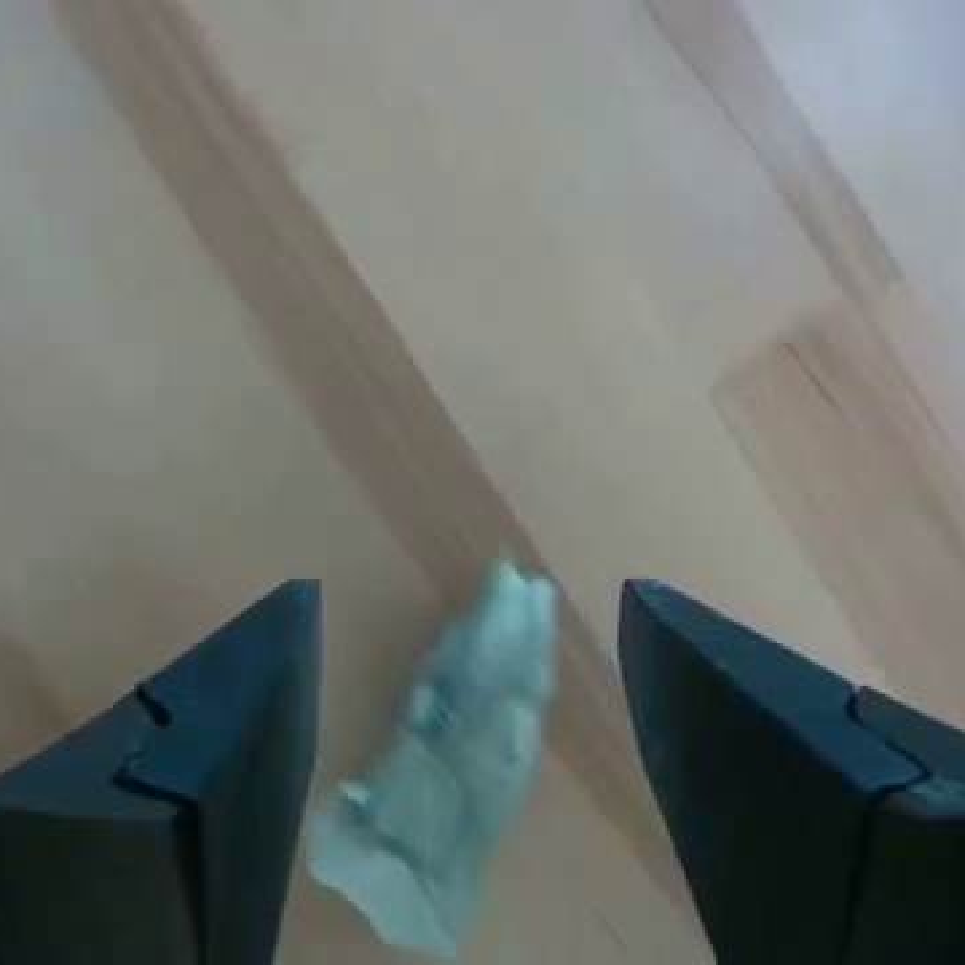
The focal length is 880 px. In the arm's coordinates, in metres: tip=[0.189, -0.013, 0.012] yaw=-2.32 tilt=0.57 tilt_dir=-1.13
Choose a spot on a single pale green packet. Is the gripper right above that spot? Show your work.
Single pale green packet: pixel (446, 759)
Spot straight below the gripper: (433, 628)
Gap right in the image ≈ 0.000 m
Gap up in the image ≈ -0.019 m
Image right, in the arm's axes = (cos(yaw), sin(yaw)) = (cos(-2.32), sin(-2.32)) = (-0.681, -0.732)
Image up, in the arm's axes = (-sin(yaw), cos(yaw)) = (0.732, -0.681)
Move = gap right × image right + gap up × image up = 0.000 × (-0.681, -0.732) + (-0.019) × (0.732, -0.681) = (-0.014, 0.013) m
Target = tip + move = (0.189, -0.013) + (-0.014, 0.013) = (0.175, 0.000) m
Distance to move = √((-0.014)² + 0.013²) = 0.019 m
Lined up (within 0.02 m)? 0.019 < 0.02, so yes
